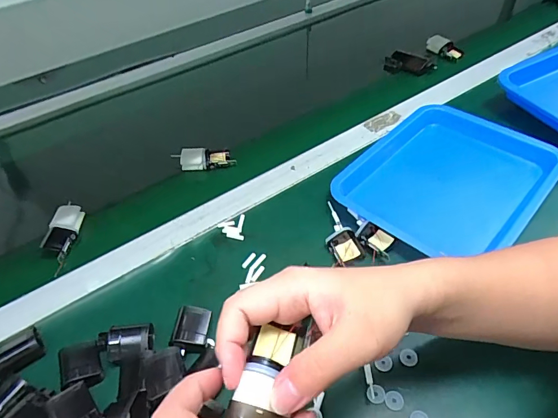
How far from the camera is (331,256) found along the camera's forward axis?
49.5cm

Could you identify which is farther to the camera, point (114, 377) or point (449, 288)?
point (114, 377)

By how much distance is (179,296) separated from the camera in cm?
46.4

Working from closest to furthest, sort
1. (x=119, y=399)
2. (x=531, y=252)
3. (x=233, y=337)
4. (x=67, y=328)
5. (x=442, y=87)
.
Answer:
(x=233, y=337)
(x=531, y=252)
(x=119, y=399)
(x=67, y=328)
(x=442, y=87)

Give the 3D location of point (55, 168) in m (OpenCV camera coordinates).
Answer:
(-0.632, -0.115, 1.120)

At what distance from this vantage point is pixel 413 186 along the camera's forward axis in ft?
2.095

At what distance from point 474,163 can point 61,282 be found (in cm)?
62.0

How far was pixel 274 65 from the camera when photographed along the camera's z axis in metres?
1.088

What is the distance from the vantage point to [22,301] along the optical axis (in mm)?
470

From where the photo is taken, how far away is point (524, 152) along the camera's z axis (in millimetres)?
582

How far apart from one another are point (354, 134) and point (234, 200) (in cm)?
23.4

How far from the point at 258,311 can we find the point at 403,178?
1.498ft

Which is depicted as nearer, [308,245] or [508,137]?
[308,245]

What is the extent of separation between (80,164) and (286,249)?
891mm

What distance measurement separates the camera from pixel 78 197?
4.129 ft

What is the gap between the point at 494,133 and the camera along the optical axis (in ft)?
2.005

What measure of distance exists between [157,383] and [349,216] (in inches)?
11.74

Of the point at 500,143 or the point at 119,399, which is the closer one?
the point at 119,399

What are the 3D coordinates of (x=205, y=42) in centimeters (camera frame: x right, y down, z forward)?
(-15.2, -34.2, 81.4)

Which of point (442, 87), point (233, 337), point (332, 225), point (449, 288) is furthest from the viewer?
point (442, 87)

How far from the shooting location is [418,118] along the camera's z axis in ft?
2.090

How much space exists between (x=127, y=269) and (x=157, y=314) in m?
0.083

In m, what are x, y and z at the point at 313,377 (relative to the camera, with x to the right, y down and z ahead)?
(0.019, 0.090, 0.213)
